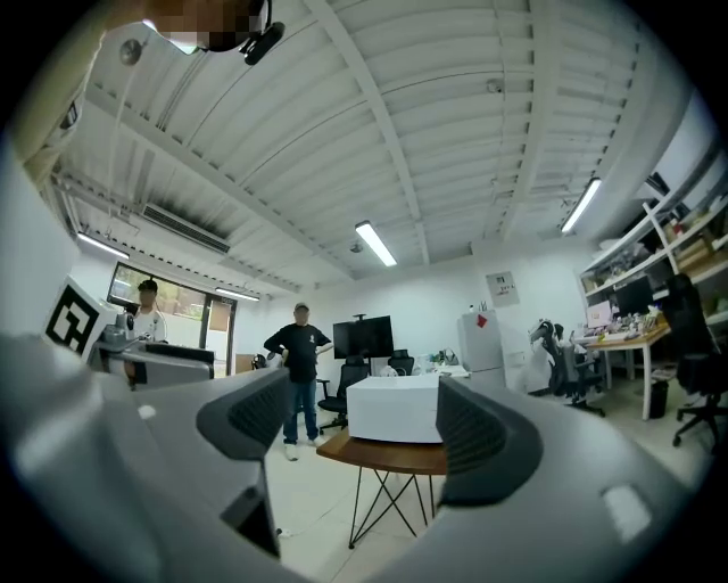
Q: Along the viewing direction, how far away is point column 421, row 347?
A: approx. 305.7 centimeters
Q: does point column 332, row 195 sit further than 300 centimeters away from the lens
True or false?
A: false
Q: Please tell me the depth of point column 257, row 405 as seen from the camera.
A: approx. 5.4 centimeters
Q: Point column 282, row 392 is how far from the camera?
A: approx. 7.2 centimeters
